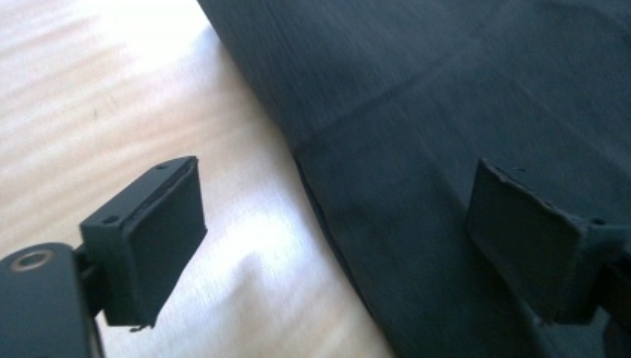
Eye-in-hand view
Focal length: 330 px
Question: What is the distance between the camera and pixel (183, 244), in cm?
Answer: Around 8.8 cm.

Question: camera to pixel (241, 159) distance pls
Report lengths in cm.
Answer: It's 16.1 cm away.

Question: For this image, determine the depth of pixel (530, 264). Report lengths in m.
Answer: 0.074 m, roughly.

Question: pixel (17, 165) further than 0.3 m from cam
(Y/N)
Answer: N

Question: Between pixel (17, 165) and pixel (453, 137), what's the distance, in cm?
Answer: They're about 20.9 cm apart.

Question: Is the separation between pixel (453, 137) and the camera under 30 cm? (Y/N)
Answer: Y

